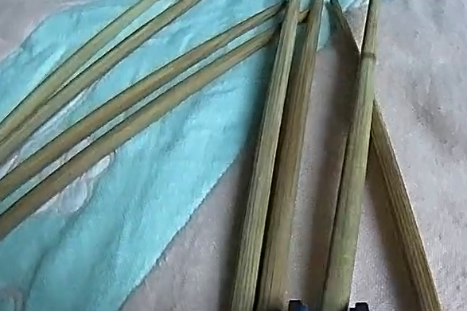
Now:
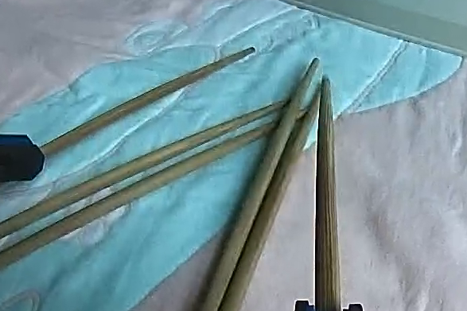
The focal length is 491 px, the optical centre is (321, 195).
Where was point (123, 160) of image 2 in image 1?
[98, 103]
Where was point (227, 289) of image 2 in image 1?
[265, 228]
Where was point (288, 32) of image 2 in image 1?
out of view
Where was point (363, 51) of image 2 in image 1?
out of view
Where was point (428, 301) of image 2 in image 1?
out of view
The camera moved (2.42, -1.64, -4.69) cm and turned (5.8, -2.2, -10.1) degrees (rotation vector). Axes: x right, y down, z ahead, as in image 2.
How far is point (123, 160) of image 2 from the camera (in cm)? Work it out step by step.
Same point in image 1: (98, 103)
Lens distortion: too large to triangulate
Depth by eye: about 24.9 cm
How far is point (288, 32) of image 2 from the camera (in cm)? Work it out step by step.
Same point in image 1: out of view, so can't triangulate
Depth by eye: about 35.5 cm
